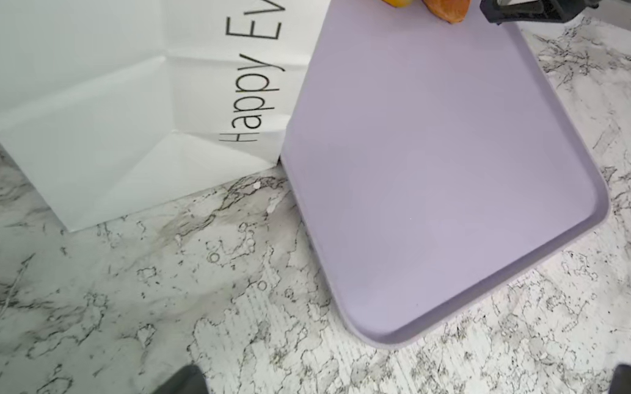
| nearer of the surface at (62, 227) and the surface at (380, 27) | surface at (62, 227) |
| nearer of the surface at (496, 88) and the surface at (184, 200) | surface at (184, 200) |
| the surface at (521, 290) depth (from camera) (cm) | 29 |
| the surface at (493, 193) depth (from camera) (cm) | 31 |
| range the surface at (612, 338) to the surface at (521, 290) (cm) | 9 |
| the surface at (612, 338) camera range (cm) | 29 |
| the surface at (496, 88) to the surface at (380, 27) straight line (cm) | 12 |
